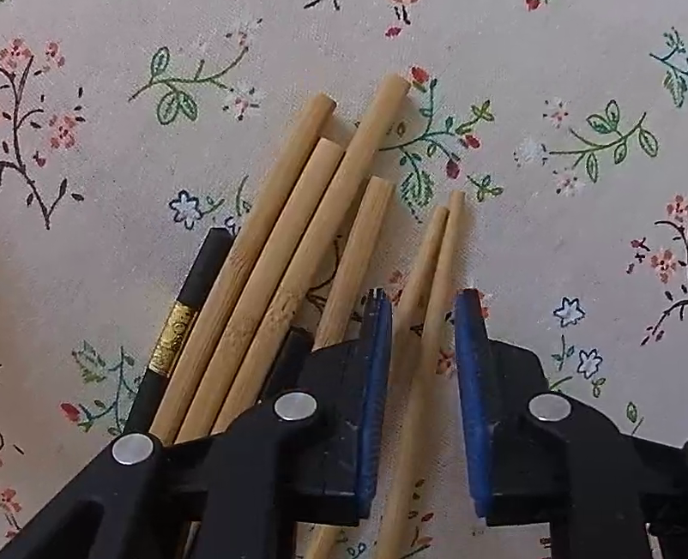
What's the distance from my viewpoint to the point at (129, 278)?
5.3 inches
Guess how far the point at (227, 366) is from the lens.
5.1 inches
Distance, the point at (363, 200) to the point at (227, 366)?
2.2 inches
